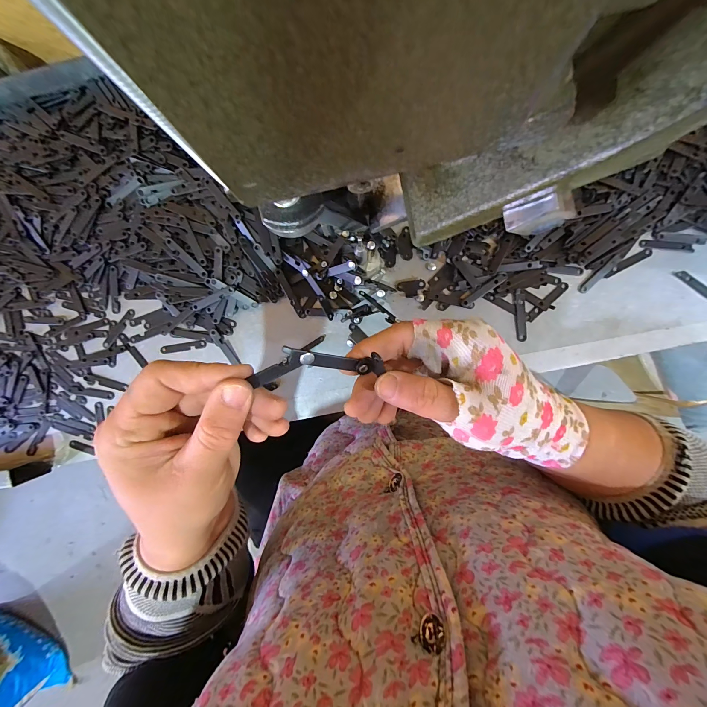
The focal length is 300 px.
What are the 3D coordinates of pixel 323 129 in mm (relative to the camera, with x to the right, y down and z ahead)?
(-7, -49, 67)

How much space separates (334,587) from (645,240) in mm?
426

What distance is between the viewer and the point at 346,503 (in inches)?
10.55

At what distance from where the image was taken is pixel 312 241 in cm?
32.2

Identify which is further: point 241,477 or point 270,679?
point 241,477

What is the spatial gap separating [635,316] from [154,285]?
505 millimetres

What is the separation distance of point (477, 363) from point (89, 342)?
404 millimetres

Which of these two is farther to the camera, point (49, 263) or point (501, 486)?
point (49, 263)

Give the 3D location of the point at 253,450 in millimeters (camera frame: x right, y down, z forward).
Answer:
(-158, 153, 482)

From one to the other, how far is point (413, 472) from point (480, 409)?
0.138m

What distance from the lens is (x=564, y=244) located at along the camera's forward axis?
0.310m

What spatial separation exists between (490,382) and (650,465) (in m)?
0.153

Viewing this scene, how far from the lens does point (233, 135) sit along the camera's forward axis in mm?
64

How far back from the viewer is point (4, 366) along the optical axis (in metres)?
0.347

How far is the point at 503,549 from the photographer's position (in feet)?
0.596

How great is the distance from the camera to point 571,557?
166mm

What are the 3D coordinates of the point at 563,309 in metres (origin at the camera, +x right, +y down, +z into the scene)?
(0.217, -0.046, 0.315)

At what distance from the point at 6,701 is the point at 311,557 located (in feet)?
5.562

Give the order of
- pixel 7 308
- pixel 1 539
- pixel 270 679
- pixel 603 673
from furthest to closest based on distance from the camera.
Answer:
pixel 1 539 → pixel 7 308 → pixel 270 679 → pixel 603 673

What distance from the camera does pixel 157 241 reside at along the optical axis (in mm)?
316

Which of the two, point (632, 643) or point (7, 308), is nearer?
point (632, 643)

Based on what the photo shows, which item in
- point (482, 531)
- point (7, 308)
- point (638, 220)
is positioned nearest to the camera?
point (482, 531)

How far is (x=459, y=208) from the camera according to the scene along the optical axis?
0.450 ft
